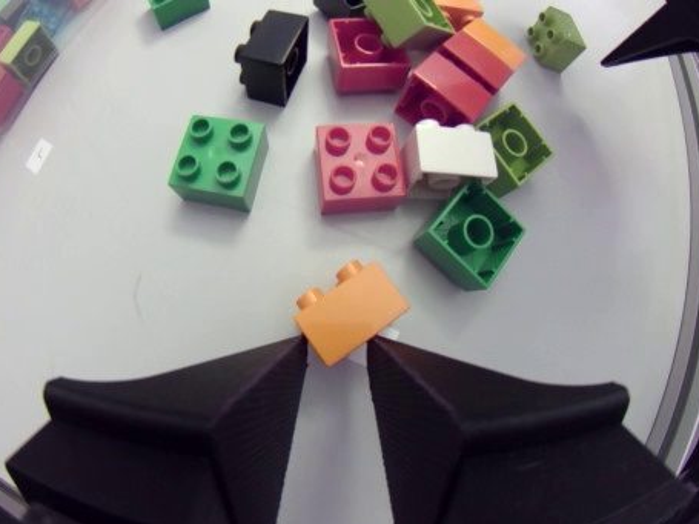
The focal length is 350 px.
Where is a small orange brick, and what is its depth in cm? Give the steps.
Position in the image: (351, 315)
Endpoints: (306, 338), (388, 278)
Size in pixels = sqrt((388 - 306)^2 + (338 - 278)^2) = 102 px
True size: about 3.1 cm
Distance = focal length * true size / size in pixels = 350 * 3.1 / 102 = 10.6 cm
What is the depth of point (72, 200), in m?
0.132
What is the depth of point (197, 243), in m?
0.135
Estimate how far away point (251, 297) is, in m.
0.134
